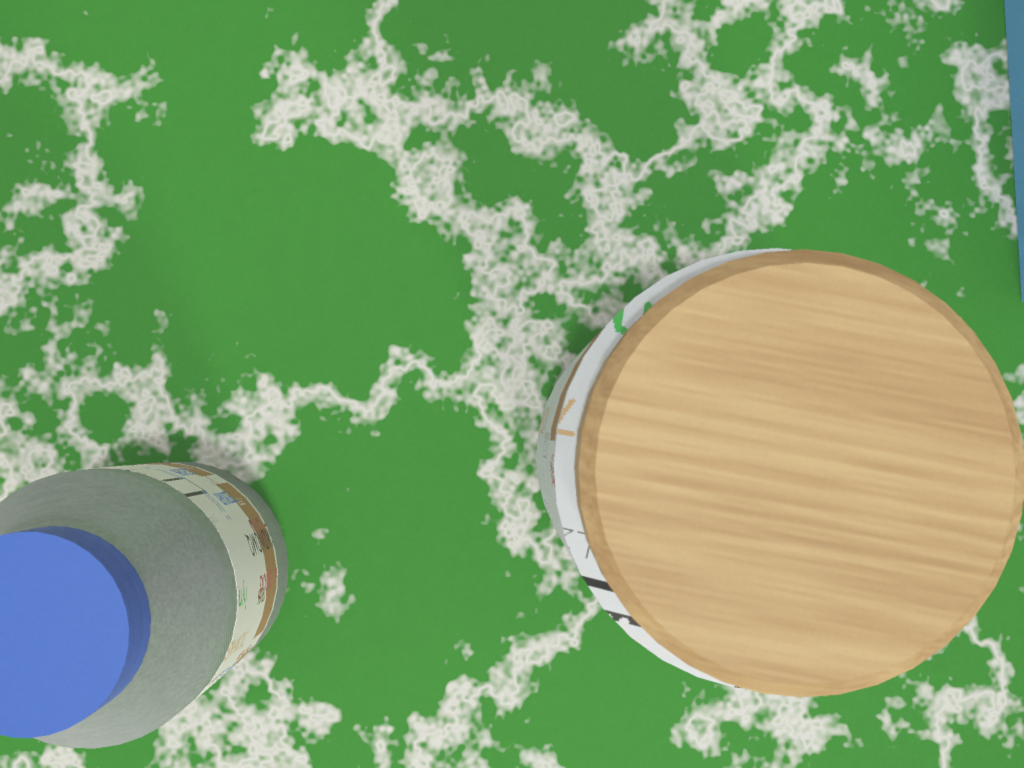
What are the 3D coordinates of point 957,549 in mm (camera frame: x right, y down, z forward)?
(57, 21, 180)

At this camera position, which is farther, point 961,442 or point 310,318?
point 310,318

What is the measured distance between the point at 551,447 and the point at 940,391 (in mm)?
61

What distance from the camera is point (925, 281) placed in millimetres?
310

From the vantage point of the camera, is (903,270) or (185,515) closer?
(185,515)

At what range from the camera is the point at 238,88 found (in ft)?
1.019

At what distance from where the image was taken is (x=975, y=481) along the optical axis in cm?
18.0

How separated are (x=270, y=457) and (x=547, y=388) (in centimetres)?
6.2

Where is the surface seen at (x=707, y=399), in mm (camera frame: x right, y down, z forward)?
(25, 2, 180)

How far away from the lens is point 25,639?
0.207m

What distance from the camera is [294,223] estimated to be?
1.016 ft

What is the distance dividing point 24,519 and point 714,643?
11.4cm

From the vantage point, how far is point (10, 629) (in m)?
0.207

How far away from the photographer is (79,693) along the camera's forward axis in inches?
8.14

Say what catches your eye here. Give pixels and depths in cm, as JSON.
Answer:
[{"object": "jar", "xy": [785, 471], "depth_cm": 18.0}]

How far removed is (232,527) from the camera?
0.855 feet

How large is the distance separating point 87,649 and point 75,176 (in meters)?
0.137

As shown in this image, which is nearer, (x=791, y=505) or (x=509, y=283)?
(x=791, y=505)
